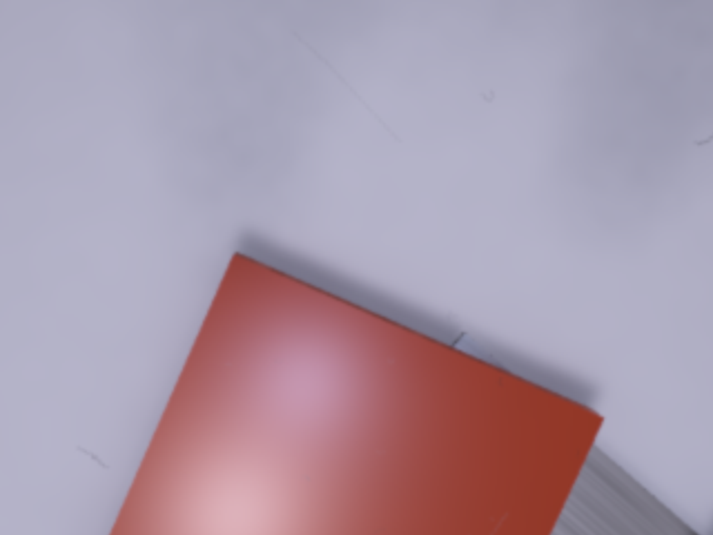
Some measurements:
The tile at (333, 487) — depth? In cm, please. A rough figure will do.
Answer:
It's 20 cm away.
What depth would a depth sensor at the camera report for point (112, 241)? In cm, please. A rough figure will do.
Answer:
It's roughly 20 cm from the lens.
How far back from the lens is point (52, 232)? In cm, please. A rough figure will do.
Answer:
20 cm or so.
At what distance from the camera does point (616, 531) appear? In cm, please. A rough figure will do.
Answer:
21 cm or so.
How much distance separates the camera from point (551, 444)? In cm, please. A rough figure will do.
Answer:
Somewhere near 20 cm.
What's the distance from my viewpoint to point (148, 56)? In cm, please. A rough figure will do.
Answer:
Around 20 cm.
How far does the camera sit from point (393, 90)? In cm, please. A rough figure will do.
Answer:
Looks like 20 cm.
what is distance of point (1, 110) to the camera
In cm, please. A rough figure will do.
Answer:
It's 20 cm away.
